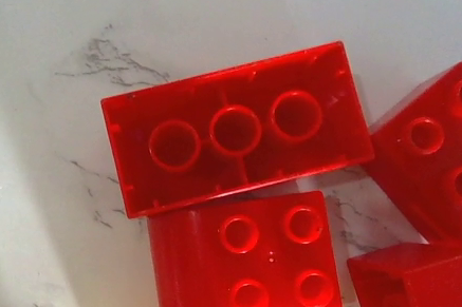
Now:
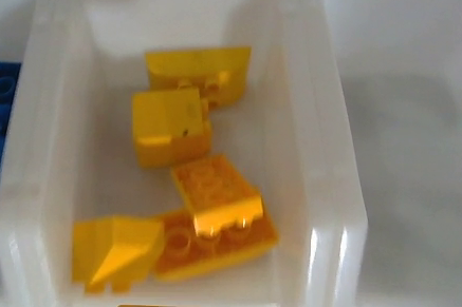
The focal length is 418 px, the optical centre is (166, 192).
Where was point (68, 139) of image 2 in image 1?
out of view
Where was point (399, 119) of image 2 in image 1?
out of view
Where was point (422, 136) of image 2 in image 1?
out of view
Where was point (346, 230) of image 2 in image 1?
out of view
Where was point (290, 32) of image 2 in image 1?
out of view
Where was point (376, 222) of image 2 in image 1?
out of view
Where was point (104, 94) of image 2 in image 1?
out of view
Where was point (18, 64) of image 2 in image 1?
out of view
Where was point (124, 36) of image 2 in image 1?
out of view
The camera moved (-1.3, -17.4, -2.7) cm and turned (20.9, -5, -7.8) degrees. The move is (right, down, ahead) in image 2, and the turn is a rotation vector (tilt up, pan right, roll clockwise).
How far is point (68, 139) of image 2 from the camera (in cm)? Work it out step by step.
Same point in image 1: out of view, so can't triangulate
Estimated depth: about 19.5 cm
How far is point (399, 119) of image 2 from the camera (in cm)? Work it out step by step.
Same point in image 1: out of view, so can't triangulate
Estimated depth: about 25.4 cm
